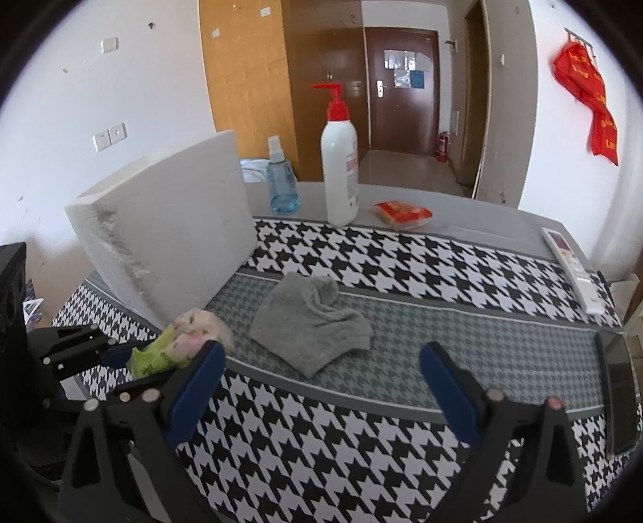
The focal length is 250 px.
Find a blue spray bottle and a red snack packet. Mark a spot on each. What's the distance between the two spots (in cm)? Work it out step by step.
Blue spray bottle: pixel (282, 181), depth ≈ 35.7 cm
Red snack packet: pixel (402, 213), depth ≈ 31.6 cm
Difference in the image plane ≈ 18.0 cm
Depth difference = 35.7 - 31.6 = 4.1 cm
Straight-line distance = √(difference in the image plane² + depth difference²) = √(18.0² + 4.1²) = 18.5 cm
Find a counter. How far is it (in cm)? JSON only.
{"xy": [306, 197], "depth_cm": 42.5}
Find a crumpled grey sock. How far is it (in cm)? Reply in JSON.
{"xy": [312, 322], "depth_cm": 21.6}
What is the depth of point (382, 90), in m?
2.685
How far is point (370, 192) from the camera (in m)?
0.426
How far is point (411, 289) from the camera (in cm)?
24.3
